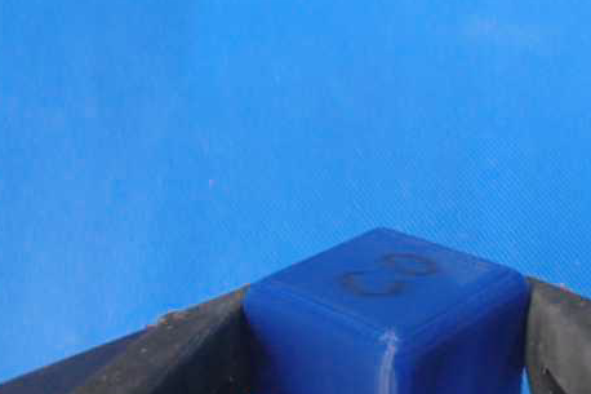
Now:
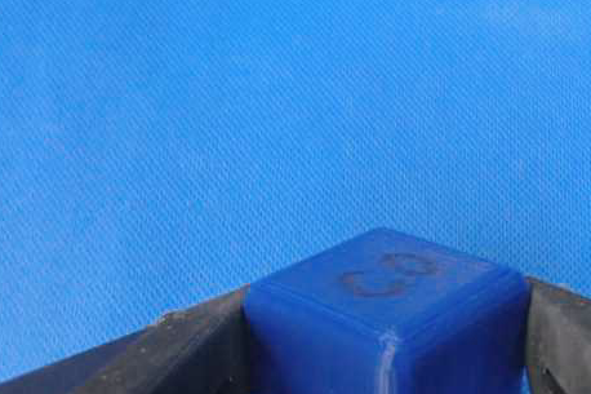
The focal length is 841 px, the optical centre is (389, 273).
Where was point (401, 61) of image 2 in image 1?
[391, 65]
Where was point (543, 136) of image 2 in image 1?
[512, 136]
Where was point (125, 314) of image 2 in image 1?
[151, 283]
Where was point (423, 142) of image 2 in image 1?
[409, 139]
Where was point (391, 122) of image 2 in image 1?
[381, 119]
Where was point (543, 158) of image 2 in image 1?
[512, 156]
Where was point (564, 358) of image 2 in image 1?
on the gripper
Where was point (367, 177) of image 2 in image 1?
[359, 168]
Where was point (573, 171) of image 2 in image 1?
[536, 168]
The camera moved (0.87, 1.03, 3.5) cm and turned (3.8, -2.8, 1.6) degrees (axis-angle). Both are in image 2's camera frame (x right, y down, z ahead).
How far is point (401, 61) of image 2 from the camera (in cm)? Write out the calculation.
Match in image 1: (391, 65)
Lens distortion: small
Corrected for the turn = (391, 65) rotated by (-3.8, 2.8, -1.6) degrees = (427, 123)
Parallax in y = 123 - 61 = 62 px
Pixels from centre = 123 - 273 = -150 px
Depth = (focal length * move down - pixels from centre * move ahead) / parallax = (841 * 1.03 - (-150) * 3.5) / 62 = (866.23 - (-525)) / 62 = 1391.23 / 62 = 22.4 cm
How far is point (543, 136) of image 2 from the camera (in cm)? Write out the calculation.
Match in image 1: (512, 136)
Lens distortion: small
Corrected for the turn = (512, 136) rotated by (-3.8, 2.8, -1.6) degrees = (550, 188)
Parallax in y = 188 - 136 = 52 px
Pixels from centre = 188 - 273 = -85 px
Depth = (focal length * move down - pixels from centre * move ahead) / parallax = (841 * 1.03 - (-85) * 3.5) / 52 = (866.23 - (-297.5)) / 52 = 1163.73 / 52 = 22.4 cm
